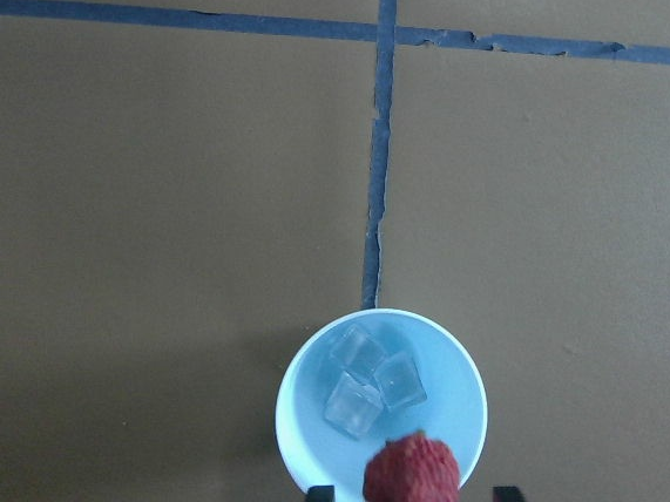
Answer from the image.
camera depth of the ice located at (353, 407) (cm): 26.4
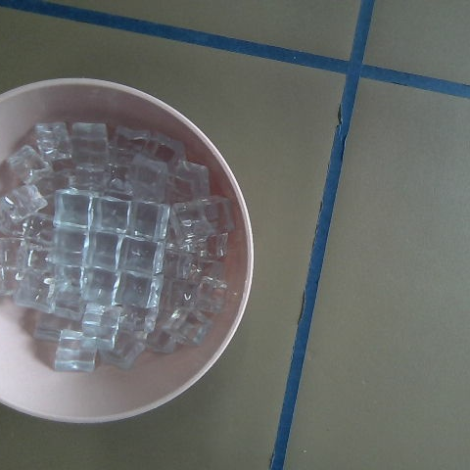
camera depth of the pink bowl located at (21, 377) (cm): 28.8
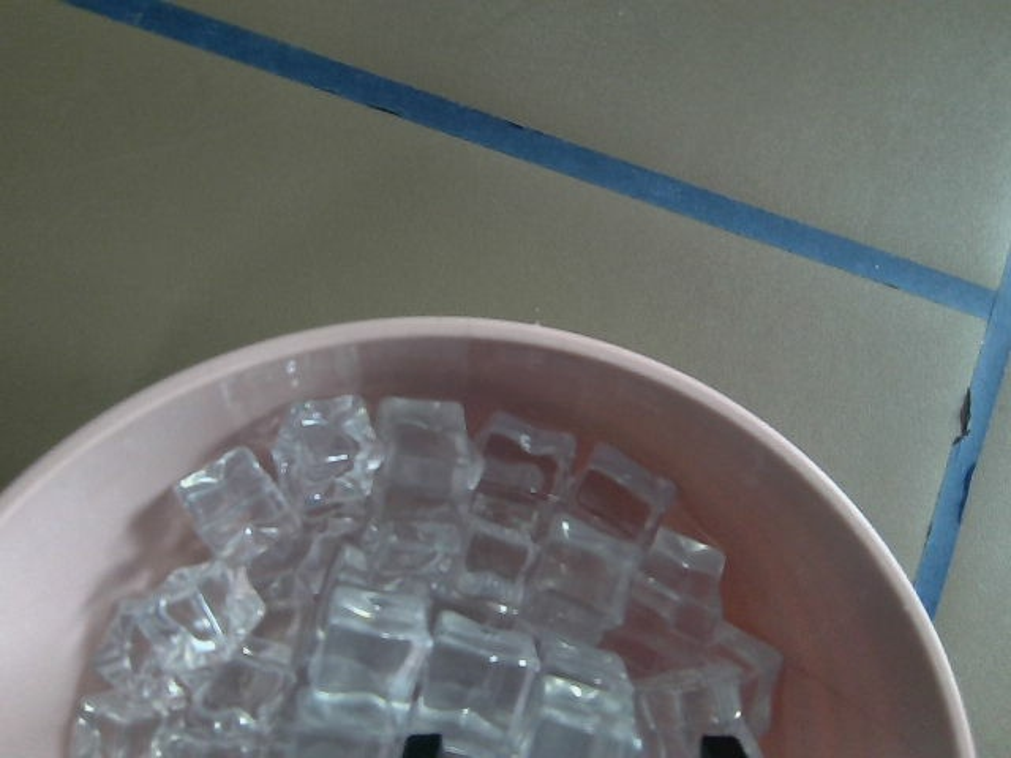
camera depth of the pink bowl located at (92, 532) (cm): 15.2
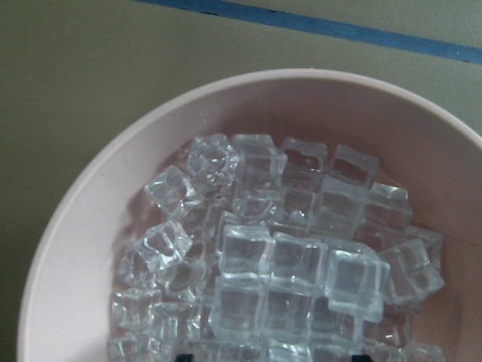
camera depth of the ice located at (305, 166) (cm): 17.7
